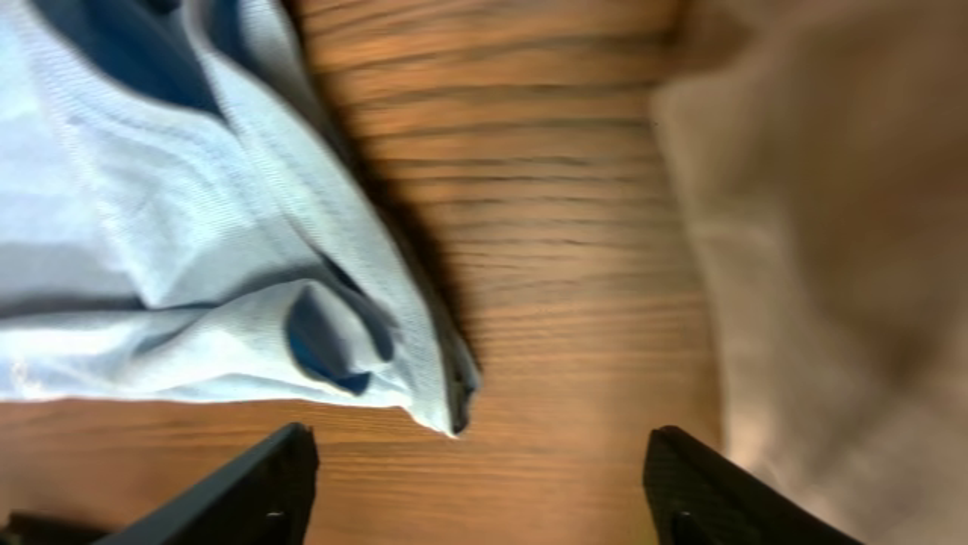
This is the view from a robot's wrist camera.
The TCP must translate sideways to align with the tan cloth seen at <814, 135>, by 2.4 inches right.
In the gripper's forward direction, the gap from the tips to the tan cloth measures 0.8 inches.
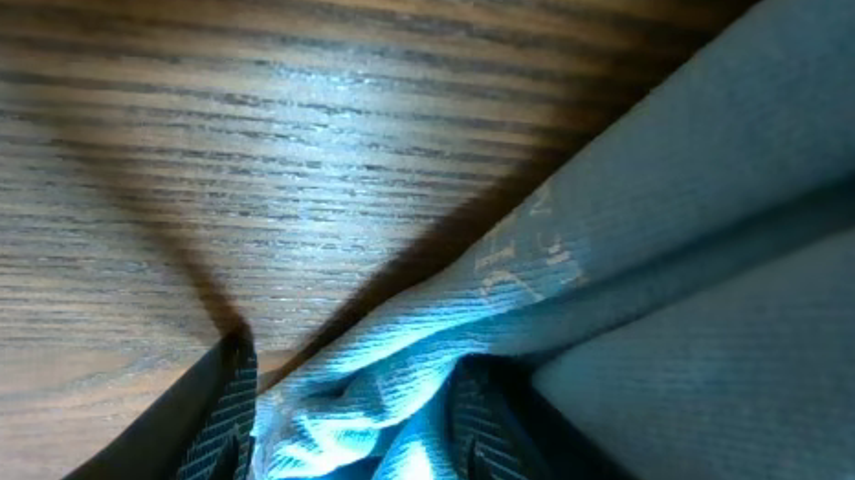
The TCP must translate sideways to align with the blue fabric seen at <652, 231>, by 1.4 inches right.
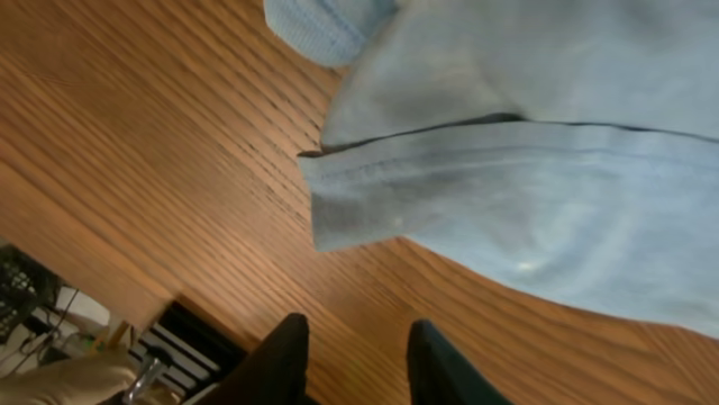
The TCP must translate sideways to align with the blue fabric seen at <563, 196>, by 3.3 inches right.
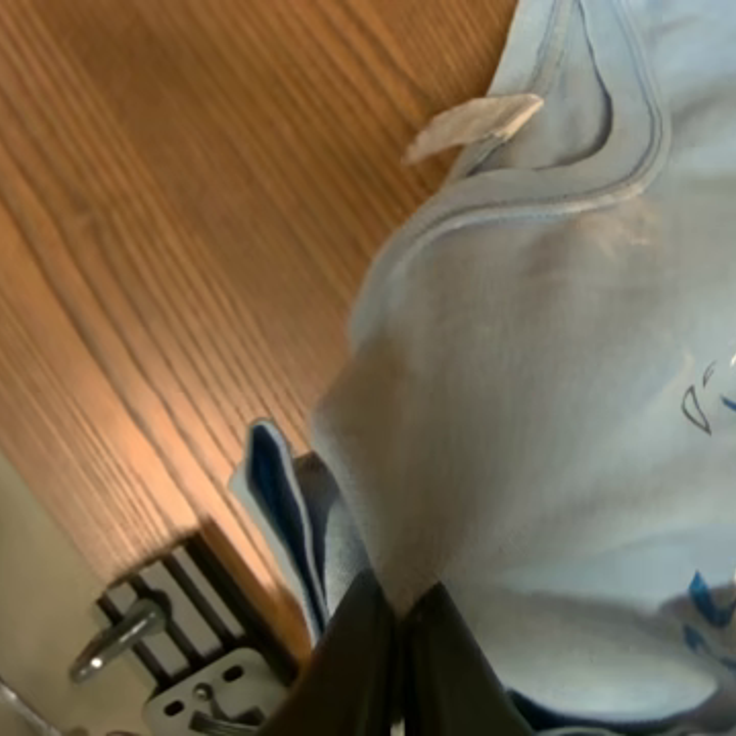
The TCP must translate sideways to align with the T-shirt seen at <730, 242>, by 5.3 inches right.
